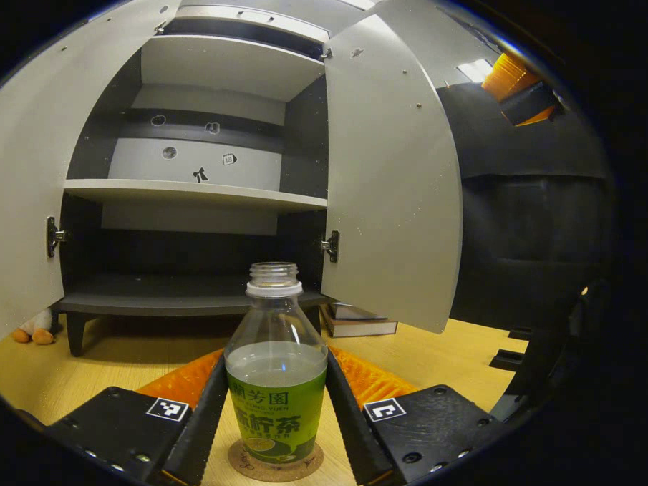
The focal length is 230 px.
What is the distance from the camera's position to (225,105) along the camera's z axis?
0.508m

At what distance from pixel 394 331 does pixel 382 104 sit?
22.26 inches

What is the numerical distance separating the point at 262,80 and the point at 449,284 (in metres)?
0.686

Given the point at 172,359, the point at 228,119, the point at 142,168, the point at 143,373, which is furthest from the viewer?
the point at 228,119

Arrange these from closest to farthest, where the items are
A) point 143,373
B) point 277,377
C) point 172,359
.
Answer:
point 277,377 → point 143,373 → point 172,359

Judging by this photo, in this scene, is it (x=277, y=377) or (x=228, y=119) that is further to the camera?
(x=228, y=119)

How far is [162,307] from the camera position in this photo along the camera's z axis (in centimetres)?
26.6

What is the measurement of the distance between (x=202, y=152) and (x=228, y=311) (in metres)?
0.458

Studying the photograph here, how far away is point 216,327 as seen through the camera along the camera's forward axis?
0.457 metres

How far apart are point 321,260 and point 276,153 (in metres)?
0.406

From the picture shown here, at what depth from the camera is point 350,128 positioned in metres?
0.373

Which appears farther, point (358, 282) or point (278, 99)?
point (278, 99)

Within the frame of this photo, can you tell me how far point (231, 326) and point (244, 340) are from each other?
435mm

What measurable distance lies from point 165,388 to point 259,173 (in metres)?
0.617

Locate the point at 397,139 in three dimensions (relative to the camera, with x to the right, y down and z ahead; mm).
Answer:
(111, -166, 291)

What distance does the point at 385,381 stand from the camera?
96 millimetres

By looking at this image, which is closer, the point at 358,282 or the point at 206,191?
the point at 206,191

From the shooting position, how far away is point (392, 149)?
0.986ft

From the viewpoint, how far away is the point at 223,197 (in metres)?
0.328

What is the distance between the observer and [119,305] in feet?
0.738

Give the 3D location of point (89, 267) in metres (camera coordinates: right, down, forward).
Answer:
(-0.481, 0.054, 0.292)

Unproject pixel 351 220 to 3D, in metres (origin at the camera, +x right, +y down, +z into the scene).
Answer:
(0.046, -0.040, 0.371)

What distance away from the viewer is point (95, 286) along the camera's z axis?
26.1cm
